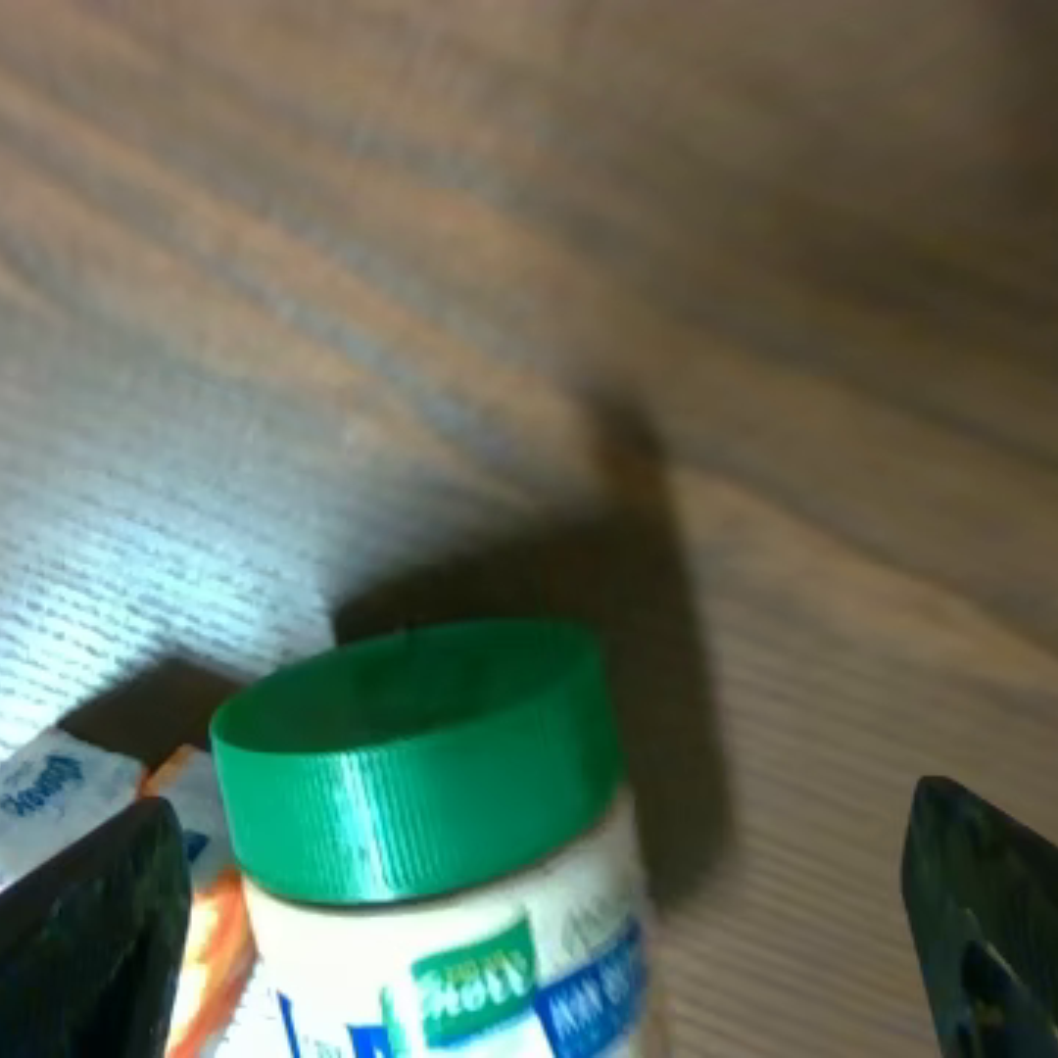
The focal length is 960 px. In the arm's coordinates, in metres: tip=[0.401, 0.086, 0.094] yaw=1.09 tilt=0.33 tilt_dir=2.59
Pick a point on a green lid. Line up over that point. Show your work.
Green lid: at (421, 765)
Where the gripper would land: (520, 750)
Gap right in the image ≈ -0.013 m
Gap up in the image ≈ 0.000 m
Image right, in the arm's axes = (cos(yaw), sin(yaw)) = (cos(1.09), sin(1.09)) = (0.462, 0.887)
Image up, in the arm's axes = (-sin(yaw), cos(yaw)) = (-0.887, 0.462)
Move = gap right × image right + gap up × image up = -0.013 × (0.462, 0.887) + 0.000 × (-0.887, 0.462) = (-0.006, -0.012) m
Goal = tip + move = (0.401, 0.086) + (-0.006, -0.012) = (0.395, 0.074) m
Distance to move = √((-0.006)² + (-0.012)²) = 0.013 m
Lined up already (within 0.02 m)? 0.013 < 0.02, so yes
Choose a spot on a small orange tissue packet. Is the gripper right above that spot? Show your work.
Small orange tissue packet: at (69, 783)
Where the gripper would land: (520, 750)
Gap right in the image ≈ -0.084 m
Gap up in the image ≈ -0.021 m
Image right, in the arm's axes = (cos(yaw), sin(yaw)) = (cos(1.09), sin(1.09)) = (0.462, 0.887)
Image up, in the arm's axes = (-sin(yaw), cos(yaw)) = (-0.887, 0.462)
Move = gap right × image right + gap up × image up = -0.084 × (0.462, 0.887) + (-0.021) × (-0.887, 0.462) = (-0.020, -0.084) m
Goal = tip + move = (0.401, 0.086) + (-0.020, -0.084) = (0.381, 0.002) m
Distance to move = √((-0.020)² + (-0.084)²) = 0.086 m
Lined up (within 0.02 m)? 0.086 ≥ 0.02, so no
